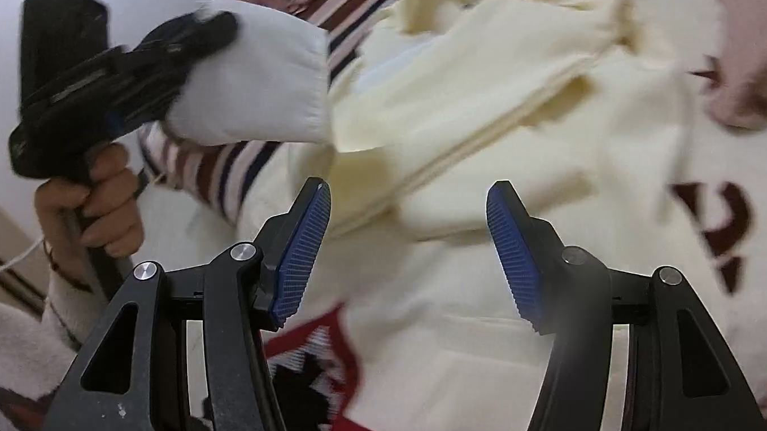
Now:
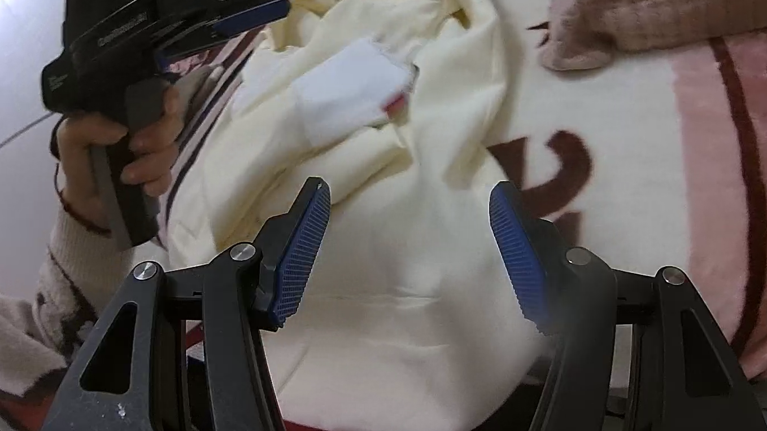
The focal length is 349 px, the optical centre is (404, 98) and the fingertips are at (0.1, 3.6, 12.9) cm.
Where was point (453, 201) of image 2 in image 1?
[654, 237]
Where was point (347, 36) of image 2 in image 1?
[502, 35]
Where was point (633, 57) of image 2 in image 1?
out of view
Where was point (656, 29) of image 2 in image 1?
out of view
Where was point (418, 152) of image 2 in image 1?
[609, 181]
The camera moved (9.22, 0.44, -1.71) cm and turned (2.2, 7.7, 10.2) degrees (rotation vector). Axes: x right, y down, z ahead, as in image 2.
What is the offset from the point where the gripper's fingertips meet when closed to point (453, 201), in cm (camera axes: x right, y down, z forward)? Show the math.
Same point in image 1: (654, 237)
Lens distortion: too large to triangulate
Depth ≈ 15.9 cm
Right of the camera ≈ 2.3 cm
Down from the camera ≈ 4.9 cm
From the fingertips = (right, down, depth) - fingertips = (2.3, 4.9, 15.9) - (0.1, 3.6, 12.9) = (2.2, 1.3, 3.0) cm
Between the fingers? no
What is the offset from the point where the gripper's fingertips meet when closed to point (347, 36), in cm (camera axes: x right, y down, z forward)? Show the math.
Same point in image 1: (502, 35)
Lens distortion: small
With the camera's turn undone = (502, 35) rotated by (-2.2, -7.7, -10.2) degrees = (442, 38)
Shift in x = 442 - 347 = 95 px
Pixels from centre = 442 - 404 = 38 px
Depth = (focal length × move right - pixels from centre × move ahead) / shift = (349 × 9.22 - 38 × (-1.71)) / 95 = (3217.78 - (-64.98)) / 95 = 3282.76 / 95 = 34.6 cm
Right of the camera ≈ -5.8 cm
Down from the camera ≈ -6.2 cm
From the fingertips = (right, down, depth) - fingertips = (-5.8, -6.2, 34.6) - (0.1, 3.6, 12.9) = (-5.9, -9.8, 21.7) cm
Between the fingers? no
